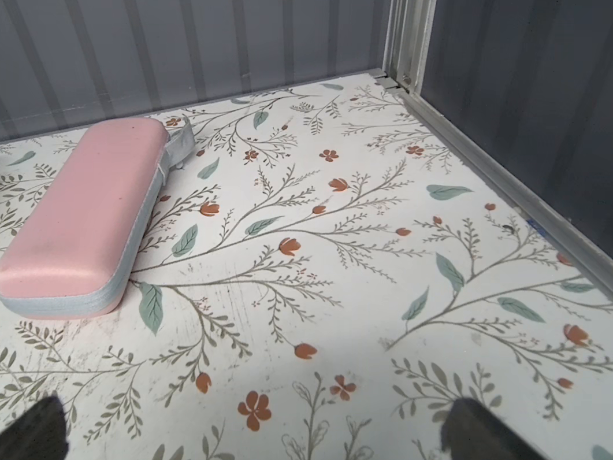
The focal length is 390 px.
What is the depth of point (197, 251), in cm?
28.3
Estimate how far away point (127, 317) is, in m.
0.245
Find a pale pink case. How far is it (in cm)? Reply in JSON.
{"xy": [64, 268], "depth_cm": 22.3}
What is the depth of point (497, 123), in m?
0.380
